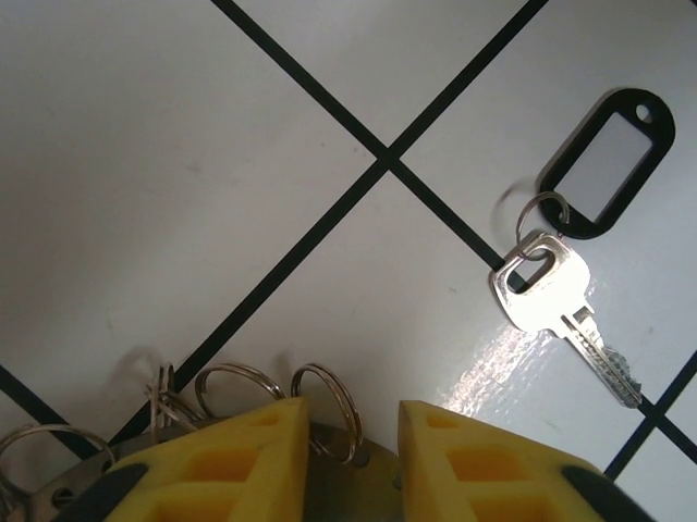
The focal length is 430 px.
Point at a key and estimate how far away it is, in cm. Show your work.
Pixel: (552, 305)
Endpoints: (512, 255), (630, 373)
Apparent span = √((630 - 512)² + (373 - 255)²) = 167 px
Actual span ≈ 4.6 cm
Depth = focal length × actual span / apparent span = 430 × 4.6 / 167 = 11.8 cm
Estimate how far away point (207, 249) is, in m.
0.10
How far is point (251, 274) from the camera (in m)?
0.10
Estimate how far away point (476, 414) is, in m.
0.11
